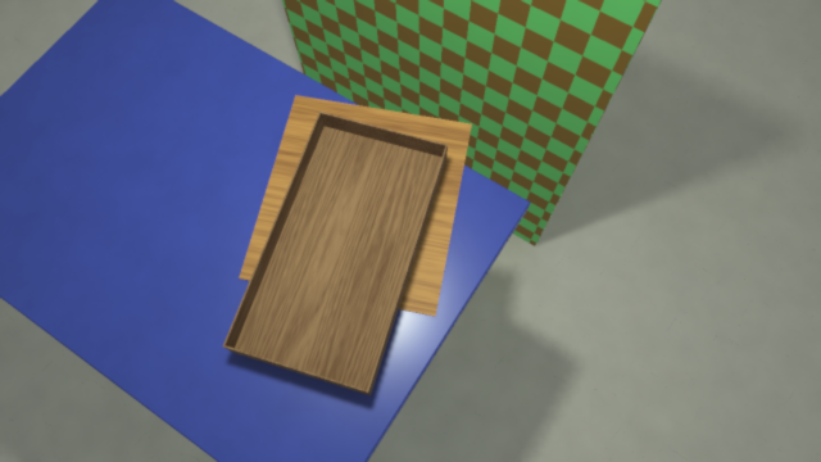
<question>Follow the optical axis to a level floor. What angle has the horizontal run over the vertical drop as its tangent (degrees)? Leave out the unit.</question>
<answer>21</answer>
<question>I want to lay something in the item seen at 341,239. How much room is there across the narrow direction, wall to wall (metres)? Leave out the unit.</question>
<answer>0.184</answer>
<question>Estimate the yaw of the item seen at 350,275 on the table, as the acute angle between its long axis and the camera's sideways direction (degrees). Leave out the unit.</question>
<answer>73</answer>
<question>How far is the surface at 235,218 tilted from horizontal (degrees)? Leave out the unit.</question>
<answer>0</answer>
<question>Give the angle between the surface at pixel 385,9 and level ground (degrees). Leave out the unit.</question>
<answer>90</answer>
